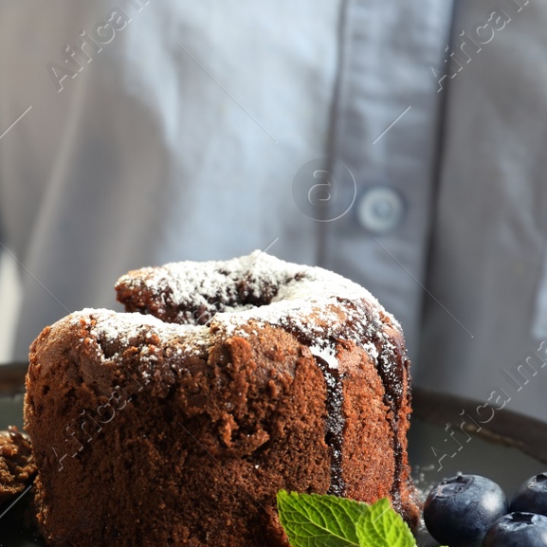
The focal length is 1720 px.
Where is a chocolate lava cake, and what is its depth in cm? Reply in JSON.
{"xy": [215, 419], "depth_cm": 33.1}
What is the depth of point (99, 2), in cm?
45.6
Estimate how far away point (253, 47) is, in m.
0.447
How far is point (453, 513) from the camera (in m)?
0.341
